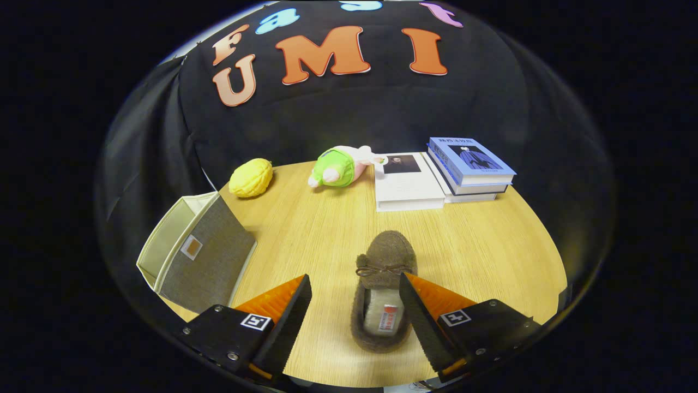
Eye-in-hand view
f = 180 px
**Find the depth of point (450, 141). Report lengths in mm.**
about 479 mm

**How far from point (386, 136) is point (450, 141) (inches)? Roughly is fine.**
about 12 in

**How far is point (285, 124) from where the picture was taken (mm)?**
about 696 mm

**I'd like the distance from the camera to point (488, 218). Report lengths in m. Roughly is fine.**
about 0.34 m

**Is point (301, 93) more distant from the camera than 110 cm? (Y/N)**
N

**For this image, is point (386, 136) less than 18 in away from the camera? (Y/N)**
N

